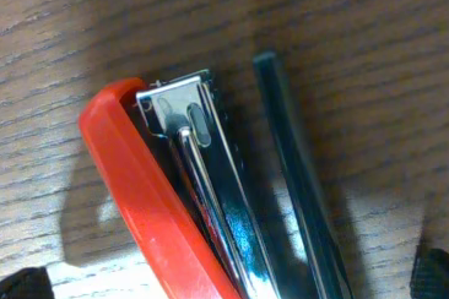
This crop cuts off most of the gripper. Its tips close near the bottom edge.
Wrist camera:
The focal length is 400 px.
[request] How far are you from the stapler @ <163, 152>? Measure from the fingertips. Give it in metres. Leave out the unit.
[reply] 0.040
